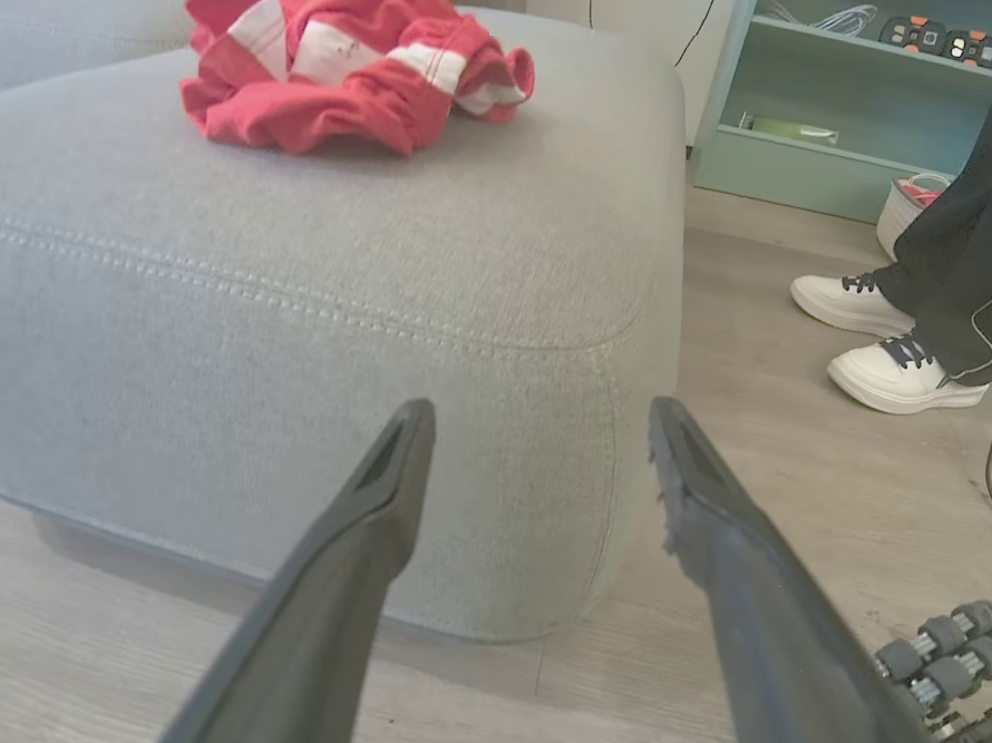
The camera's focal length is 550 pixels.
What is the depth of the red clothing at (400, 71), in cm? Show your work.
True size ~ 21.1 cm
Edges: (201, 56), (533, 82)
Size in the image = sqrt((533 - 201)**2 + (82 - 56)**2) = 333 px
Depth = focal length * true size / size in the image = 550 * 21.1 / 333 = 34.8 cm
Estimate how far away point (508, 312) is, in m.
0.267
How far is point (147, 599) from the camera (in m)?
0.453
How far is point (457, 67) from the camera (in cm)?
31.3
